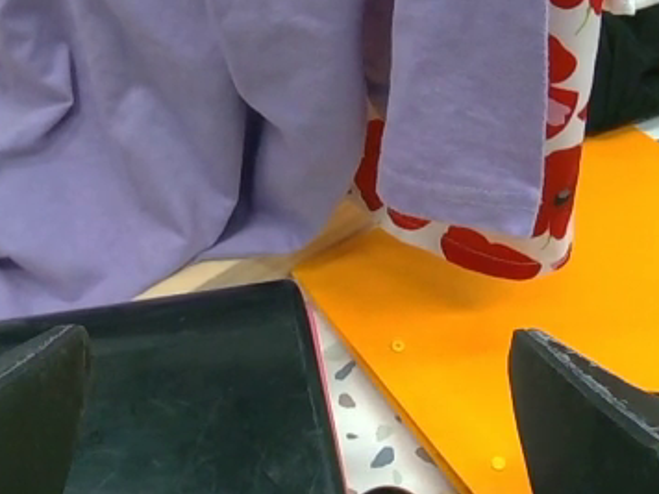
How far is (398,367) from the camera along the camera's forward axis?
0.419 metres

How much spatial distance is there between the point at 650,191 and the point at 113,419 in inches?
17.28

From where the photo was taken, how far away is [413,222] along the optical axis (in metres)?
0.404

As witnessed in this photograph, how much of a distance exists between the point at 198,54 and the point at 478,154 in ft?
0.496

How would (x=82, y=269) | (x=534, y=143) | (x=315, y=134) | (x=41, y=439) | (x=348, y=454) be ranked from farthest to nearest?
(x=82, y=269) → (x=348, y=454) → (x=315, y=134) → (x=534, y=143) → (x=41, y=439)

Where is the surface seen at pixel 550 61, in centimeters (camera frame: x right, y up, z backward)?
(8.9, 7.5, -28.7)

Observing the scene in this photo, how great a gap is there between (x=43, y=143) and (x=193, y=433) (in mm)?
281

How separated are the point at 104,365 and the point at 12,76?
0.895ft

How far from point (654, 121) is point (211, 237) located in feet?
1.265

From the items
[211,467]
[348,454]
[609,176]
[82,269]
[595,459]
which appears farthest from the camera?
[609,176]

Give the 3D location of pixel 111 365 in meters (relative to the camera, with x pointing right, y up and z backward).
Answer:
(-0.069, -0.038, -0.232)

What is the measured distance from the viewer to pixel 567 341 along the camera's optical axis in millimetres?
433

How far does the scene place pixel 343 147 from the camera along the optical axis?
0.343 meters

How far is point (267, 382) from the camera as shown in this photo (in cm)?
23.1

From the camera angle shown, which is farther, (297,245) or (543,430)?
(297,245)

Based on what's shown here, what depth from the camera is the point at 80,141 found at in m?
0.441

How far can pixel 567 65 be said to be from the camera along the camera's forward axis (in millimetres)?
287

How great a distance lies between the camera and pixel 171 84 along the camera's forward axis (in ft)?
1.224

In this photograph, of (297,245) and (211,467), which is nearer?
(211,467)

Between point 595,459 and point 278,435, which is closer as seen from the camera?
point 595,459

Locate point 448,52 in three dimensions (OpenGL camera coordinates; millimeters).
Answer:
(42, 68, -250)

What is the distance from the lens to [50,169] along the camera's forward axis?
44.0 cm

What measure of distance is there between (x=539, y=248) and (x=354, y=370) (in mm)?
141
